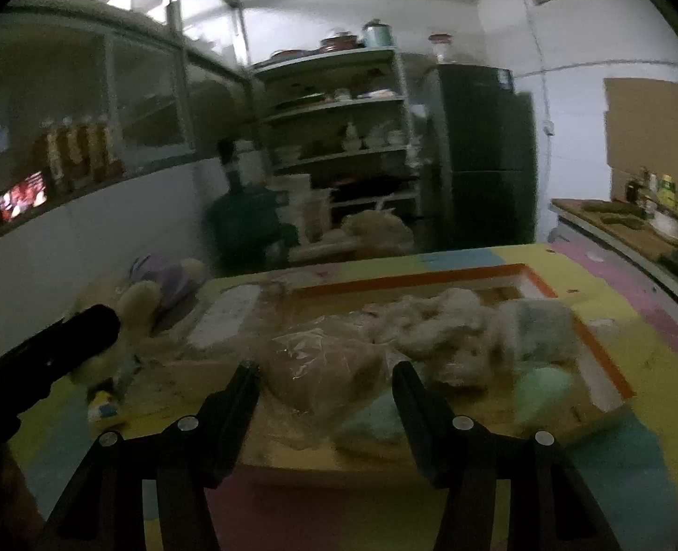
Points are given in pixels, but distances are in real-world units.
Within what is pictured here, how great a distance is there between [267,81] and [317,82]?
38.1 centimetres

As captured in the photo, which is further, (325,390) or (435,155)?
(435,155)

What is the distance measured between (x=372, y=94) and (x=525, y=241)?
156.0 centimetres

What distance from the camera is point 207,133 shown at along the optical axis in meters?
1.227

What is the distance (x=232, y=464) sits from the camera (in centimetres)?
6.8

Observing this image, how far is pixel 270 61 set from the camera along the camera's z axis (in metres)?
1.542

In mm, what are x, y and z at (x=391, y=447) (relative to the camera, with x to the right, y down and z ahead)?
(33, 105, 153)

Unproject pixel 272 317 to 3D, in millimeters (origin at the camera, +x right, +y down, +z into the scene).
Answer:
(-66, 42, 277)

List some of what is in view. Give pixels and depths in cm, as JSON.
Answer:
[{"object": "small yellow toy", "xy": [102, 406], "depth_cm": 19.7}]

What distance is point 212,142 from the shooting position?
1284 mm

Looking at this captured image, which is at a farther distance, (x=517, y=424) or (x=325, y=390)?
(x=517, y=424)

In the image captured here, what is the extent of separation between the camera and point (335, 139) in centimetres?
188.8

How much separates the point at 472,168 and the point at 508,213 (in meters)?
0.437

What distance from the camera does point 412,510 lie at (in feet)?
0.419

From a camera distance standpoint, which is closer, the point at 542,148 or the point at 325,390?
the point at 325,390

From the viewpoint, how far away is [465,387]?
0.206 metres

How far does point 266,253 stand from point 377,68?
177.8cm

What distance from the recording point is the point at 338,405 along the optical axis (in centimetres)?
9.5
